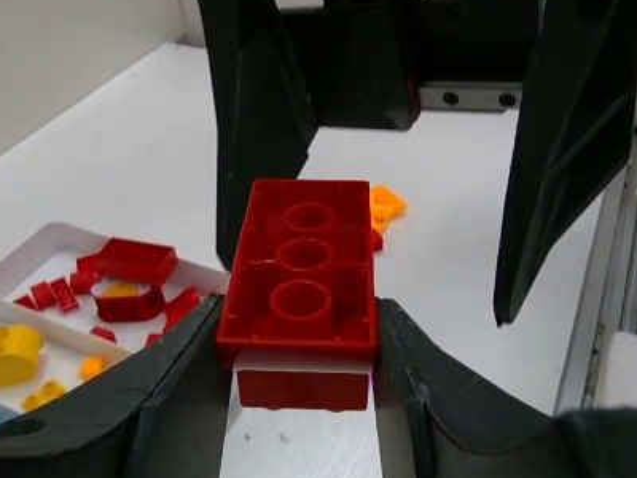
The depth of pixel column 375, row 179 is 71.0 centimetres.
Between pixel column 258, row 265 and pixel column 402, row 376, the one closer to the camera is pixel column 402, row 376.
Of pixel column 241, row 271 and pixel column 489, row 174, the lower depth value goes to pixel column 241, row 271.
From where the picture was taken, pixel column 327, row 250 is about 14.2 centimetres away.
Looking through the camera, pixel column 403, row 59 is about 21.1 centimetres away.
